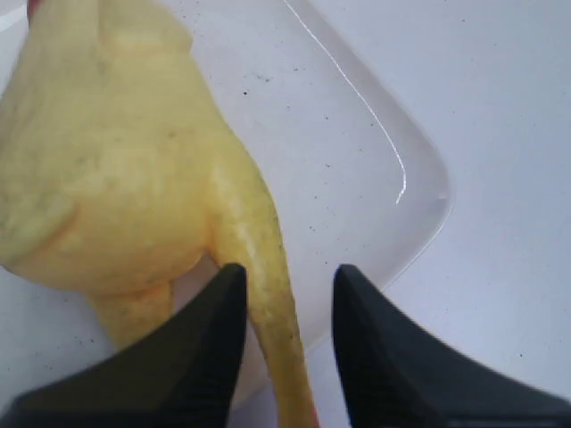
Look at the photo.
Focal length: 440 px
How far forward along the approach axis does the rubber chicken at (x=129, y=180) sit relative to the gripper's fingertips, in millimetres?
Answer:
9 millimetres
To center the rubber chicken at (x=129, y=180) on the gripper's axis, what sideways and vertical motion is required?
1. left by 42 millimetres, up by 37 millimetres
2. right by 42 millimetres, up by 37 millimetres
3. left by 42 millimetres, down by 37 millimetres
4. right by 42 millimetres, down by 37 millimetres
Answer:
1
